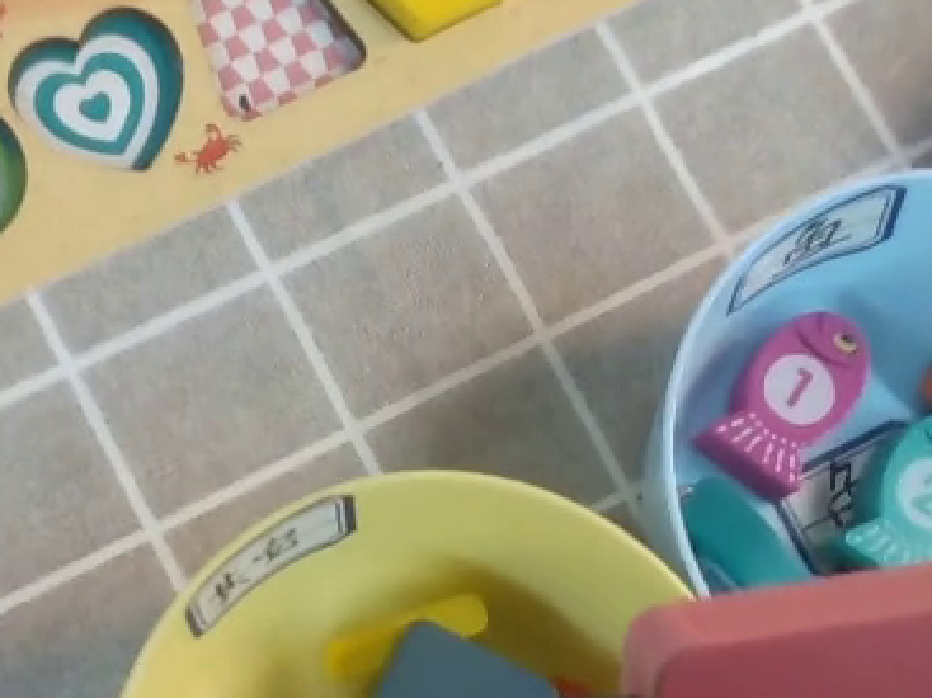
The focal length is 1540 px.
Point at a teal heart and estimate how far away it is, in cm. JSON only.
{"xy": [102, 92], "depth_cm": 32.9}
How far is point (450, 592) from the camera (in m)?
0.308
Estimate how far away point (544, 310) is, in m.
0.334
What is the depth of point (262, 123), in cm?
33.1
